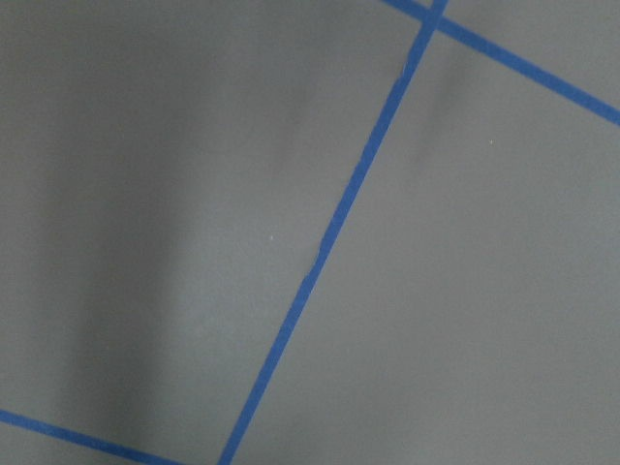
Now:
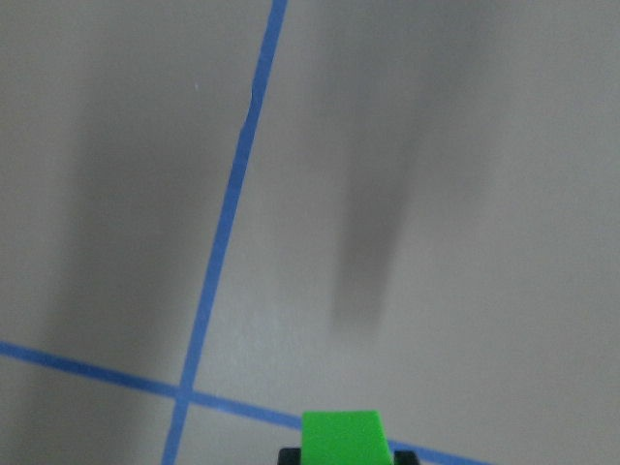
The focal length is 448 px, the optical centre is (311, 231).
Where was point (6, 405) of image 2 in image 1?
out of view
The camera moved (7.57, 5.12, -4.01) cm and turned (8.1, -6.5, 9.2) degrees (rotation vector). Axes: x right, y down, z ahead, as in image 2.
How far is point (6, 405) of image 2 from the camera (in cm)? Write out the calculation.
Same point in image 1: out of view, so can't triangulate
Depth by eye ≈ 31.9 cm
